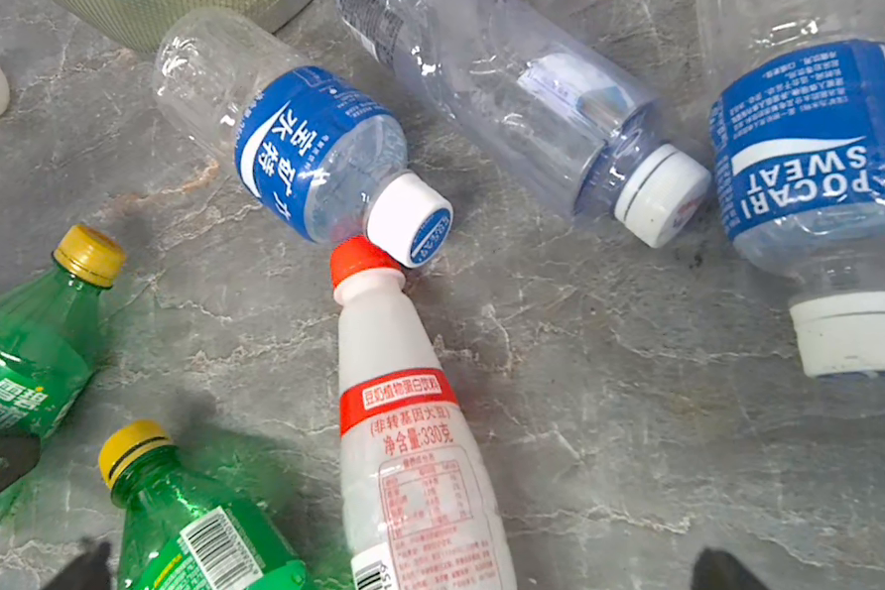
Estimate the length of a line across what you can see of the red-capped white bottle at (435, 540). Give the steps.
Real span ≈ 5.0 cm
Edge pixels: (352, 565), (500, 522)
Span in pixels = √((500 - 352)² + (565 - 522)²) = 154 px
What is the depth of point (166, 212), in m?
0.370
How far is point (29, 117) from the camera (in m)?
0.444
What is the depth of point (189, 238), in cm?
35.9
